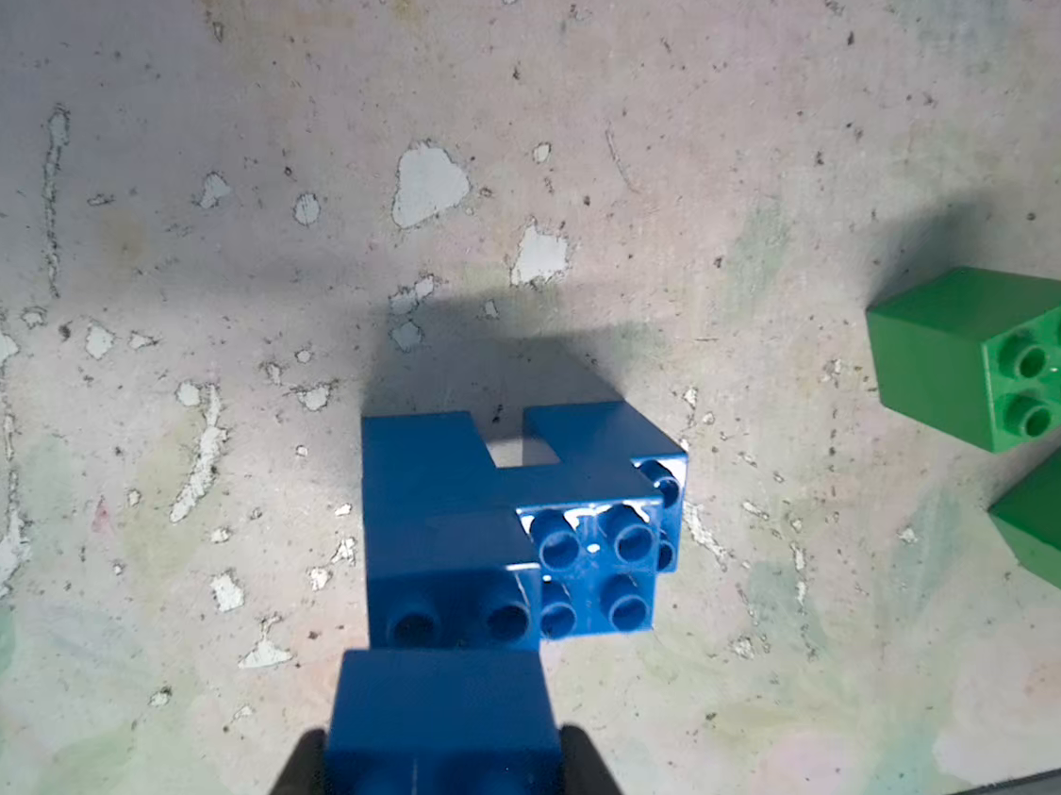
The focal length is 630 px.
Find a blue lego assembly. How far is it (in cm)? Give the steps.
Position in the image: (440, 751)
Opposite edges: (325, 776), (559, 776)
Size in the image = 559 − 325 = 234 px
True size ≈ 3.0 cm
Distance from the camera = focal length × true size / size in the image = 630 × 3.0 / 234 = 8.1 cm
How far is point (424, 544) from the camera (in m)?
0.124
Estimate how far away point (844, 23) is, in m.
0.165
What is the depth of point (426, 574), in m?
0.116
